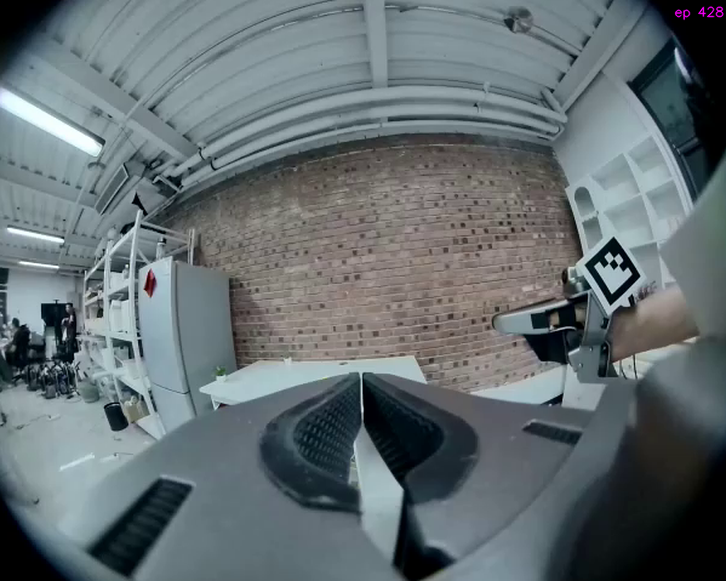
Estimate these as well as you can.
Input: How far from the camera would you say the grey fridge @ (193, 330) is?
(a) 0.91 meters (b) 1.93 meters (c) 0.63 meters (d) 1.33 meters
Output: a
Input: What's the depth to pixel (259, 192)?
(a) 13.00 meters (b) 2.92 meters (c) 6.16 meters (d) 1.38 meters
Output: d
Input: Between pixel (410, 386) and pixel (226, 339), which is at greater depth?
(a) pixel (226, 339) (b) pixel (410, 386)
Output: a
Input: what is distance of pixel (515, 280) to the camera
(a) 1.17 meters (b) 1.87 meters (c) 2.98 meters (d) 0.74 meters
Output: a
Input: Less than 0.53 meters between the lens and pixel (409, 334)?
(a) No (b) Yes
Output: a
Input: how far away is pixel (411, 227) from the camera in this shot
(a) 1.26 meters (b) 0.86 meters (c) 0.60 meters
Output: a
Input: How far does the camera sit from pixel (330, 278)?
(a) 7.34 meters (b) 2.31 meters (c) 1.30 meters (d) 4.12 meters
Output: c
